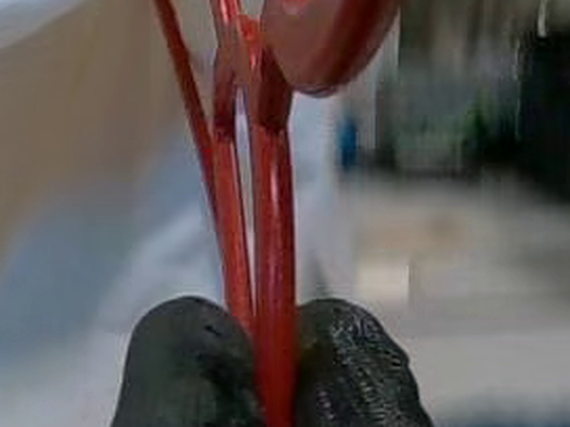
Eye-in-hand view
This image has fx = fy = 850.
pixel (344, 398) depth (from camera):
7 cm.
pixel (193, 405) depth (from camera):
7 cm.
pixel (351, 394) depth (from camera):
7 cm.
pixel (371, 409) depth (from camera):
7 cm.
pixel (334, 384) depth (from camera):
7 cm.
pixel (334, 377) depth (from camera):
8 cm.
